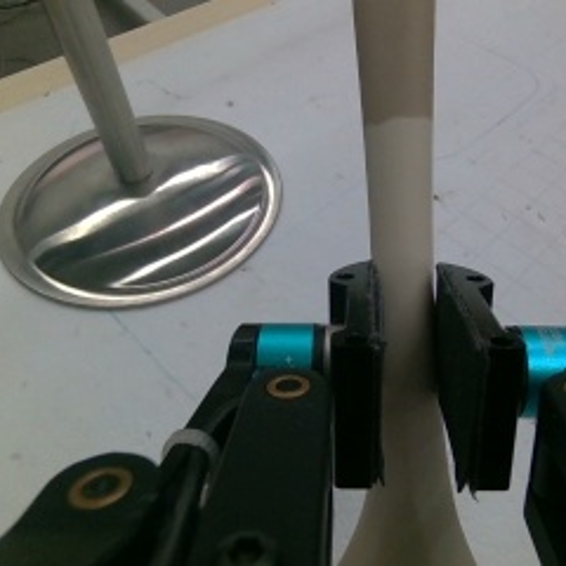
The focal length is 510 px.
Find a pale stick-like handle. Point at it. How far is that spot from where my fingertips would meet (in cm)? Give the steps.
Where the fingertips would meet: pixel (400, 316), depth ~ 11.4 cm
Pale stick-like handle: pixel (104, 100), depth ~ 22.7 cm
Ahead = object depth - fingertip depth = 22.7 - 11.4 = 11.3 cm
Right of the fingertips ~ -12.2 cm
Down from the fingertips ~ -8.9 cm
Total distance = sqrt(ahead**2 + right**2 + down**2) = sqrt(11.3**2 + (-12.2)**2 + (-8.9)**2) = 18.9 cm
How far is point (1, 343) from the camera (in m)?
0.23
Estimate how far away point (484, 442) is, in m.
0.08
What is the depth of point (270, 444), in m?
0.06
